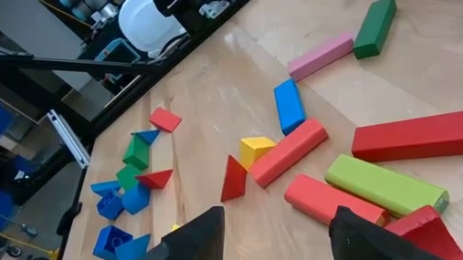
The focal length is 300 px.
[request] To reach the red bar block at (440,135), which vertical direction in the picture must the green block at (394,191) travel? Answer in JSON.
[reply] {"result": "up"}
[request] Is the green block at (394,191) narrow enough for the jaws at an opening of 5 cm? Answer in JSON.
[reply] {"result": true}
